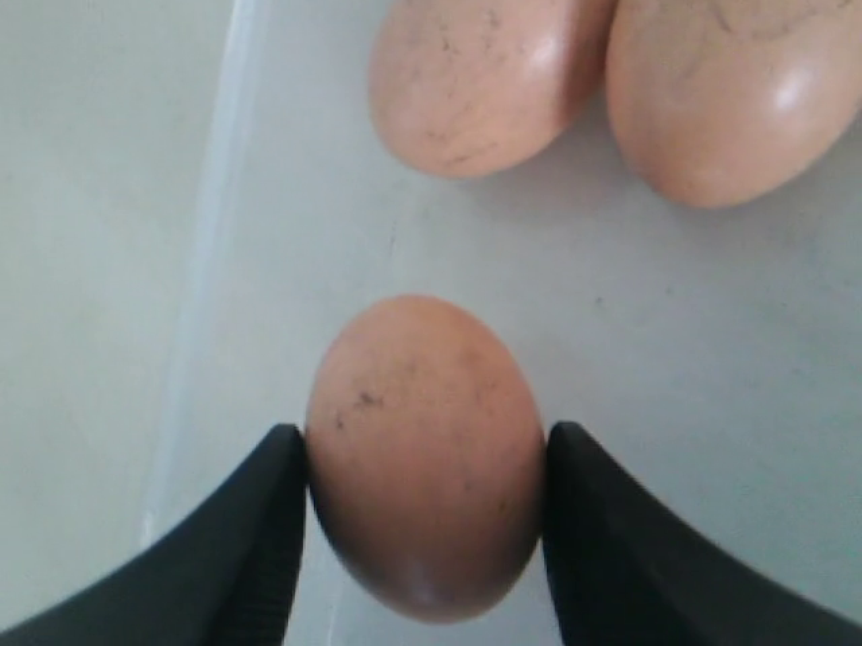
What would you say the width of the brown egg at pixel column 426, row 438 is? About 3.8 cm.
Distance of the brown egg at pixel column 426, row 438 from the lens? About 10.1 cm.
